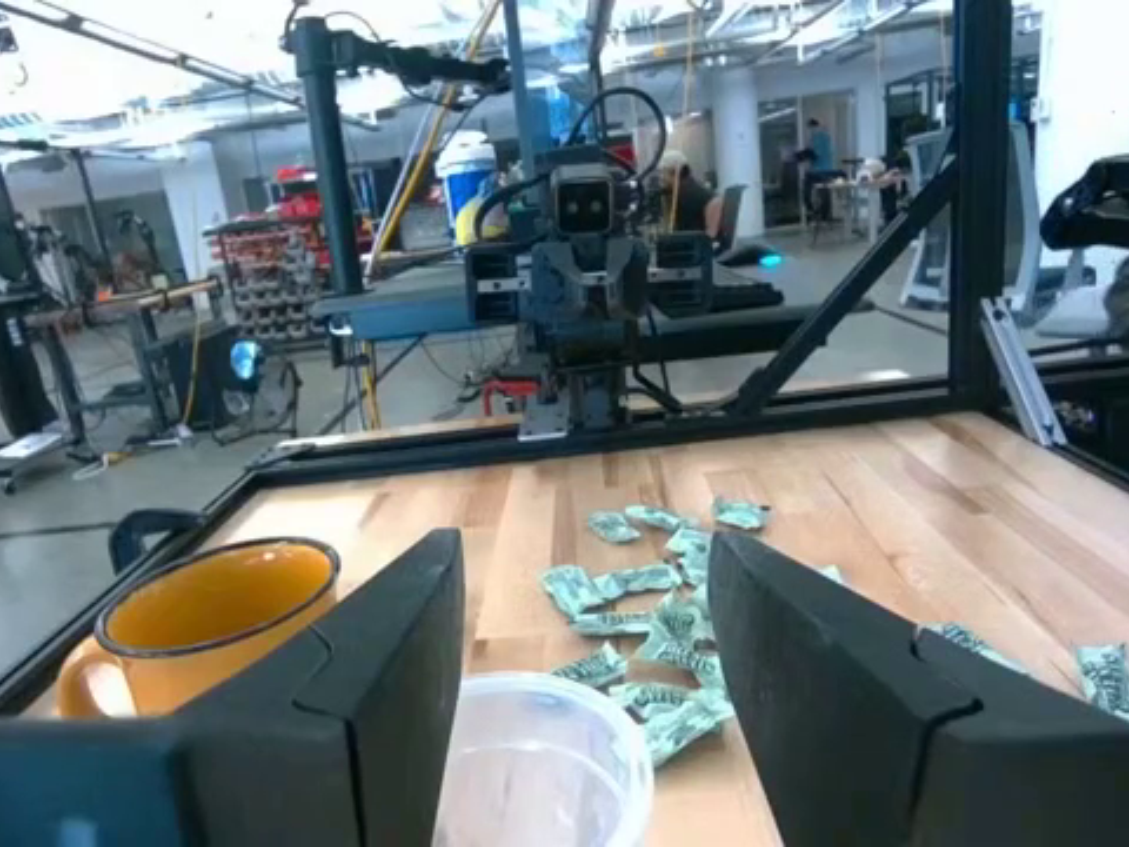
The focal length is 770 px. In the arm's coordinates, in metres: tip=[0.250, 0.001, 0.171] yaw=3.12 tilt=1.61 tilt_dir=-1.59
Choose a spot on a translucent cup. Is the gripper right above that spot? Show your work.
Translucent cup: pixel (537, 749)
Spot straight below the gripper: below the picture
Gap right in the picture ≈ -0.024 m
Gap up in the picture ≈ 0.124 m
Picture right, in the arm's axes = (cos(yaw), sin(yaw)) = (cos(3.12), sin(3.12)) = (-1.000, 0.022)
Picture up, in the arm's axes = (-sin(yaw), cos(yaw)) = (-0.022, -1.000)
Move = gap right × picture right + gap up × picture up = -0.024 × (-1.000, 0.022) + 0.124 × (-0.022, -1.000) = (0.021, -0.125) m
New position = tip + move = (0.250, 0.001) + (0.021, -0.125) = (0.271, -0.124) m
Length of the move = √(0.021² + (-0.125)²) = 0.127 m
Lined up (within 0.02 m)? 0.127 ≥ 0.02, so no
